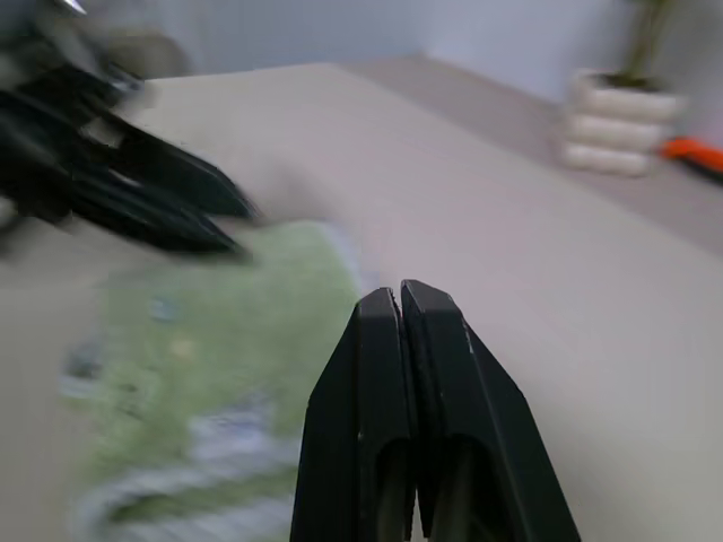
Along the camera's viewing axis, the surface at column 220, row 387 is 19.0cm out.
Looking through the camera, the surface at column 173, row 373 is about 19.3cm away.
In the real scene, the surface at column 638, row 156 and the surface at column 220, row 387 are separated by 43.5cm, point to point.
Looking at the surface at column 132, row 383 and the surface at column 328, row 431, what sits nearer the lens is the surface at column 328, row 431.
Between the surface at column 638, row 156 and the surface at column 322, row 390, the one lying at greater depth is the surface at column 638, row 156.
The camera depth at the surface at column 435, row 357 is 6.7cm.
The direct distance between the surface at column 173, row 373 and the surface at column 435, row 357 works out to 15.8cm.
The surface at column 328, row 431 and the surface at column 322, row 390 are 0.7cm apart.
